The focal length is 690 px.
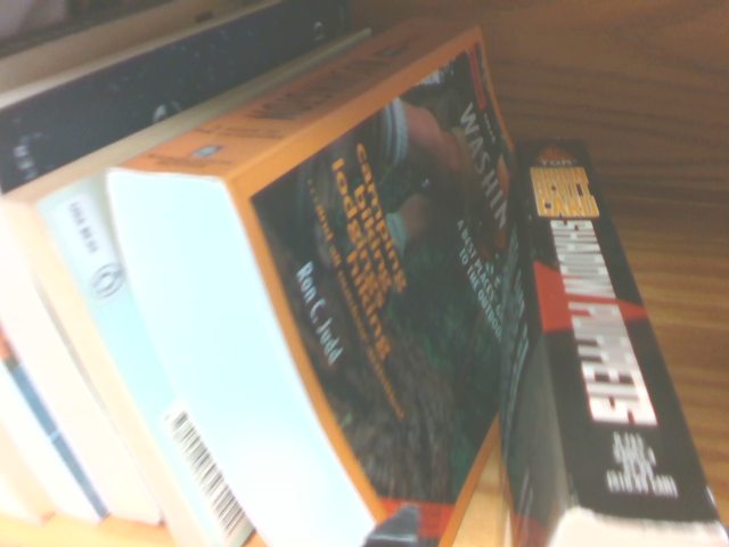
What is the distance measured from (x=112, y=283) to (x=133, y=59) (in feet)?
0.27

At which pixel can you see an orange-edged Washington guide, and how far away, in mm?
(383, 275), 223 mm

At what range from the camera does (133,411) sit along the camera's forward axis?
196 millimetres

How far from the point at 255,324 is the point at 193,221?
31mm

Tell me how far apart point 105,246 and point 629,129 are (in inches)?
12.48

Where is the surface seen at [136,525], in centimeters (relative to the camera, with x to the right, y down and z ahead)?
(-7.9, 8.9, 23.9)

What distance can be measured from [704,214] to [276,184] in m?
0.31

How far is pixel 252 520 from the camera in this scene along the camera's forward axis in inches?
8.86

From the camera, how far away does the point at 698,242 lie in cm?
37.6

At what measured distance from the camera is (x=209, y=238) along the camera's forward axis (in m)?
0.17

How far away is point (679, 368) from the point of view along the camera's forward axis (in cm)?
29.4

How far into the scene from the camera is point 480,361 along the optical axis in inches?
10.60

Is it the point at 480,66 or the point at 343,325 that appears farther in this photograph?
the point at 480,66

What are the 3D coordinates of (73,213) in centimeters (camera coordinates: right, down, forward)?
(-7.4, -1.3, 17.5)

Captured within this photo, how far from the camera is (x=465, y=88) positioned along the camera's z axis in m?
0.31

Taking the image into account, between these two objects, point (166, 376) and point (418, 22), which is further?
point (418, 22)

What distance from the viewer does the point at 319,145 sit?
0.664 ft
